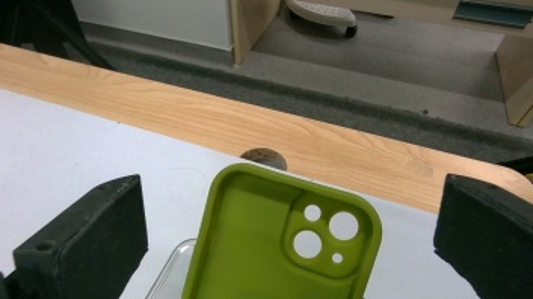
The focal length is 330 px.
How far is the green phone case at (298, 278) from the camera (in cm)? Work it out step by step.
Actual size ≈ 7.4 cm
Edge pixels: (195, 251), (361, 296)
Size in pixels = √((361 - 195)² + (296 - 251)²) = 172 px
Distance = focal length · actual size / size in pixels = 330 · 7.4 / 172 = 14.2 cm
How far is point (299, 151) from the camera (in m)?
0.333
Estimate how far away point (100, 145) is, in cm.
30.7
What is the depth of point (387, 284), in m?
0.222
